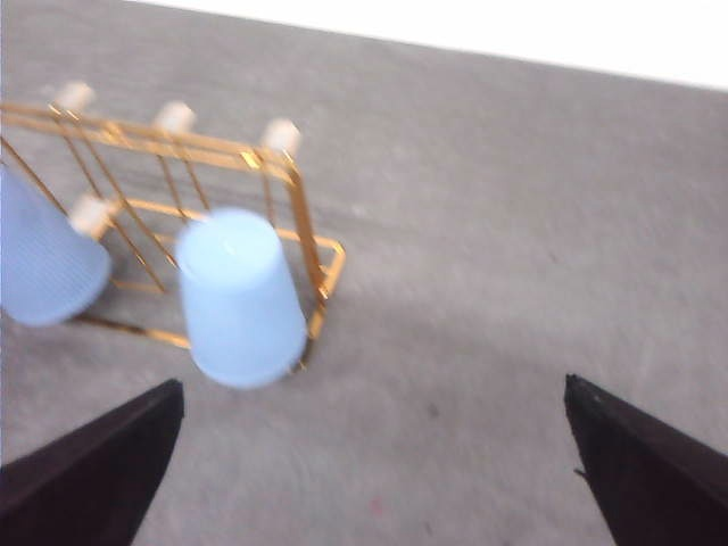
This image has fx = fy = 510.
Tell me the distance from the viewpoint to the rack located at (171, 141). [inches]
11.9
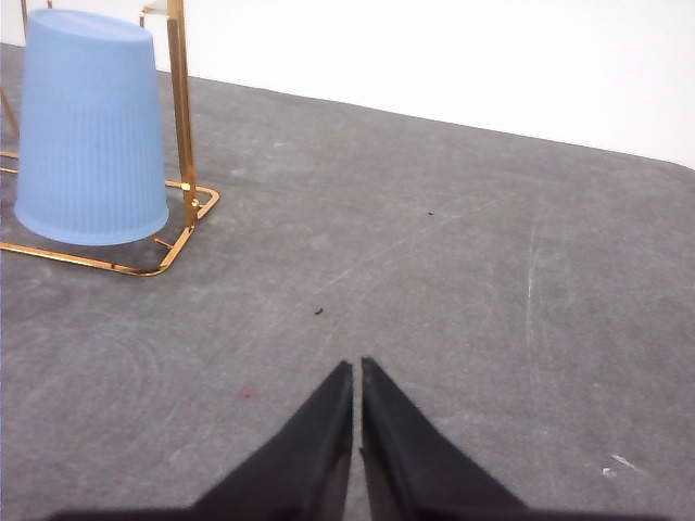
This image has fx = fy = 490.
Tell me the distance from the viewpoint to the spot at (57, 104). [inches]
9.4
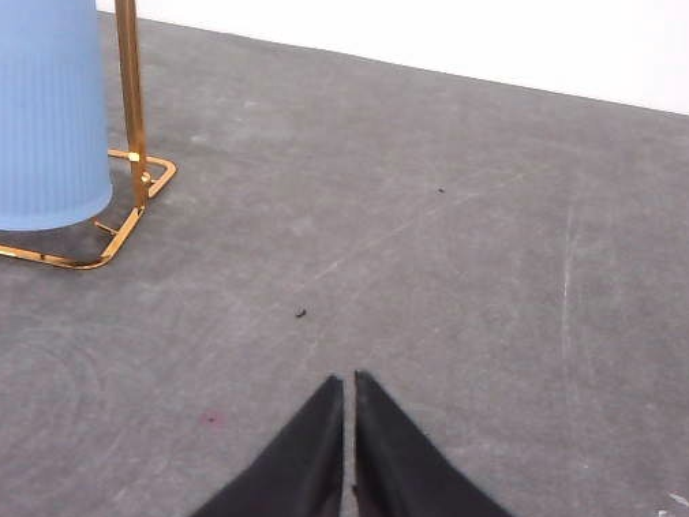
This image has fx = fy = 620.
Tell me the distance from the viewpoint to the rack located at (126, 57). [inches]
12.3
